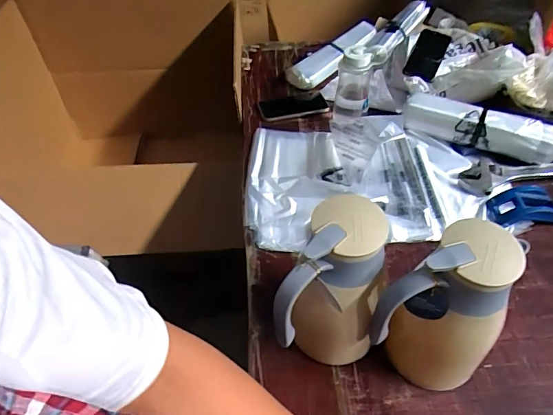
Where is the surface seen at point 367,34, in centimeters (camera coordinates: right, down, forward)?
(24.3, -45.9, 109.6)

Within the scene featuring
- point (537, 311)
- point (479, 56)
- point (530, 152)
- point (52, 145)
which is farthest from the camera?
point (52, 145)

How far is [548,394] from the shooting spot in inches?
22.44

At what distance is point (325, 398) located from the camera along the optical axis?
1.864ft

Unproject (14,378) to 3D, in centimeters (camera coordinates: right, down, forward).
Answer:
(-13.1, 8.6, 22.2)

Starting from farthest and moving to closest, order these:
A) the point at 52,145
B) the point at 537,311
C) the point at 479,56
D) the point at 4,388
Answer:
the point at 52,145 > the point at 479,56 > the point at 537,311 > the point at 4,388

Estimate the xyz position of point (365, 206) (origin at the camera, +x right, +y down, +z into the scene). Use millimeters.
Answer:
(102, -1, 476)

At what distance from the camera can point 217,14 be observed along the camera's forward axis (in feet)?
4.42

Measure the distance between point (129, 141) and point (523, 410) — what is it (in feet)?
5.06

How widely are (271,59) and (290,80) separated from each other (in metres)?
0.20

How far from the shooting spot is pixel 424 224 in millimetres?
762

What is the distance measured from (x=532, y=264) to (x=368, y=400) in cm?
38.2

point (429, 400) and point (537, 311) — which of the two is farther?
point (537, 311)

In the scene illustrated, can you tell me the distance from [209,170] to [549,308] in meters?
0.82

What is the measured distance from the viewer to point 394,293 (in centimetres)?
45.5

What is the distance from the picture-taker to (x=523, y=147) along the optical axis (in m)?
0.82

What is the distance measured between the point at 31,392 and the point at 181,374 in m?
0.12

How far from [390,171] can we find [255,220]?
0.994 ft

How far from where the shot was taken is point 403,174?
851 mm

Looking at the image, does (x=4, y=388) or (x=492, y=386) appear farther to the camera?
(x=492, y=386)

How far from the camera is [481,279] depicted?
0.41 m

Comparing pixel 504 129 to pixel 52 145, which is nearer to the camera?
pixel 504 129

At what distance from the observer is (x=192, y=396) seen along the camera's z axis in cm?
33.1
